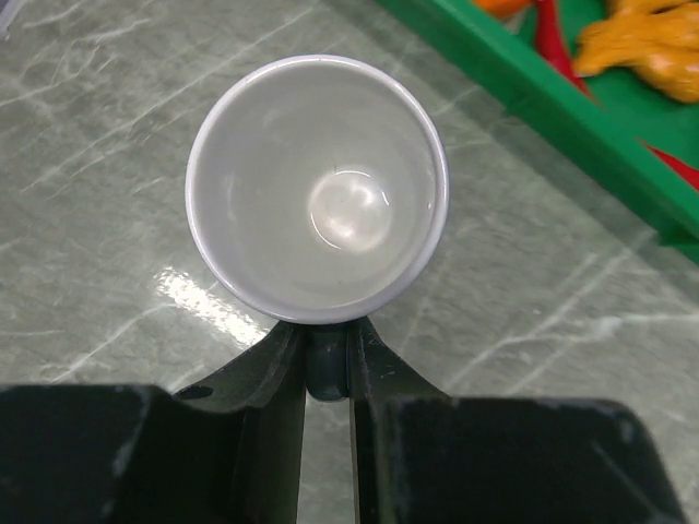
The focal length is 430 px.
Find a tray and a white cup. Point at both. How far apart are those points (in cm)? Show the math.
Tray: pixel (591, 131), depth ≈ 20.0 cm
White cup: pixel (319, 175), depth ≈ 13.0 cm
Gap across the image ≈ 12.9 cm
Depth gap = 20.0 - 13.0 = 7.0 cm
Distance = √(gap across the image² + depth gap²) = √(12.9² + 7.0²) = 14.7 cm
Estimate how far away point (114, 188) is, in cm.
24.6
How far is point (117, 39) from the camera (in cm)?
24.2
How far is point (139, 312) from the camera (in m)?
0.251
